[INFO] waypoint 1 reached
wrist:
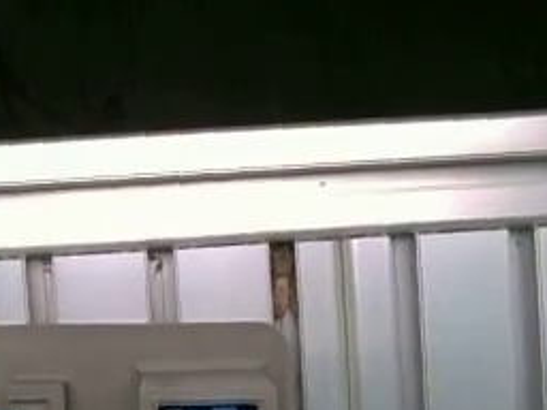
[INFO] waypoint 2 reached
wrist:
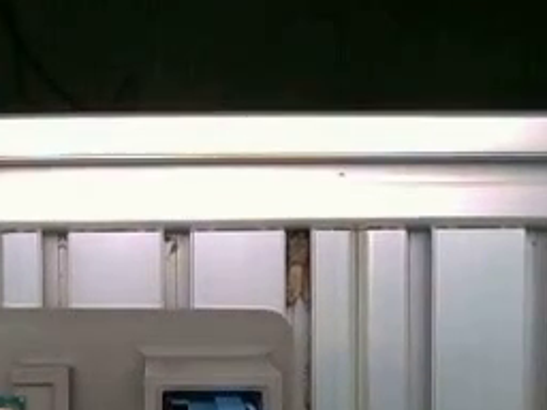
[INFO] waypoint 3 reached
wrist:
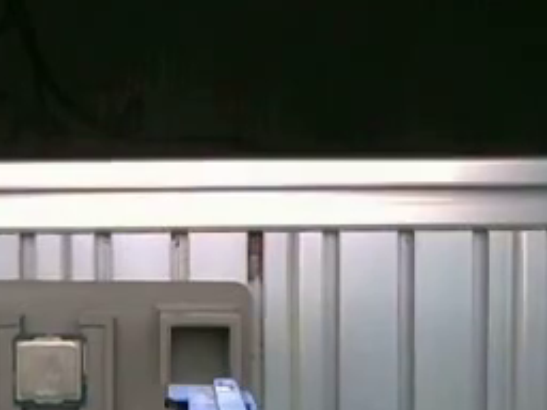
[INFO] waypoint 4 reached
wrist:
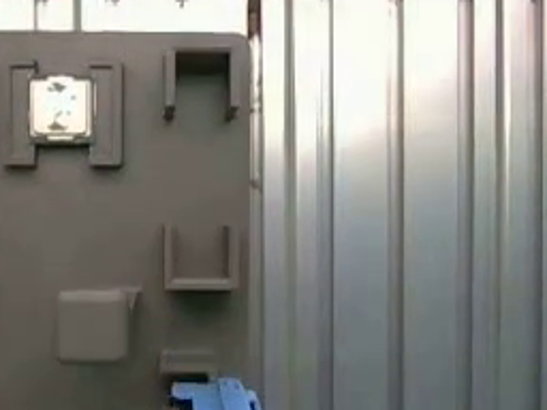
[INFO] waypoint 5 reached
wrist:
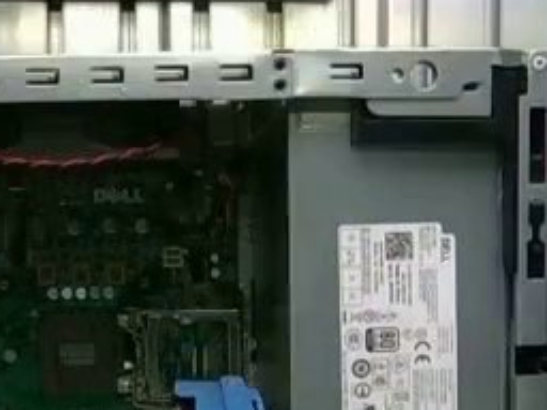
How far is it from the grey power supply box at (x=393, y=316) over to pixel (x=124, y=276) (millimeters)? roughly 169 mm
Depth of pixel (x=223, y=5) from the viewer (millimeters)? roughly 466 mm
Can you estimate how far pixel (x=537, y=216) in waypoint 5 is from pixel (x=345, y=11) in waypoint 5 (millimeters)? roughly 207 mm
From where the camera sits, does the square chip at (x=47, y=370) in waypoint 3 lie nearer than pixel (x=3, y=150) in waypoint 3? yes
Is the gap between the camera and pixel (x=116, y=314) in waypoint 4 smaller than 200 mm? no
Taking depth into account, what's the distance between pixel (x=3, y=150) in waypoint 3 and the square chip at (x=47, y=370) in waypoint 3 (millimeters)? roughly 899 mm
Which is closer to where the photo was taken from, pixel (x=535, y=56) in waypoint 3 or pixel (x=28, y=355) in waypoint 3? pixel (x=28, y=355) in waypoint 3
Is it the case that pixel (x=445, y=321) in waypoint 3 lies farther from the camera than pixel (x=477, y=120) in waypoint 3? no
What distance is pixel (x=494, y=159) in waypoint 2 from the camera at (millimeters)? roughly 290 mm
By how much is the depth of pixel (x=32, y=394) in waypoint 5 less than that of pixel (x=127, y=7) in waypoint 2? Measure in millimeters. 676 mm
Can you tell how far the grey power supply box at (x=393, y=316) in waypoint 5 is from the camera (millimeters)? roughly 312 mm
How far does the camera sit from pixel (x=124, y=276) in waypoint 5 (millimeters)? roughly 431 mm
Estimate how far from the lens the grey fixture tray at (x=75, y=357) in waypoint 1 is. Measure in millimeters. roughly 261 mm
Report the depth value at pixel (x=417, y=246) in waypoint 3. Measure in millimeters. roughly 459 mm
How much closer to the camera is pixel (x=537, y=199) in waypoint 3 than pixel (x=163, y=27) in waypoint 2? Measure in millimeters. 647 mm
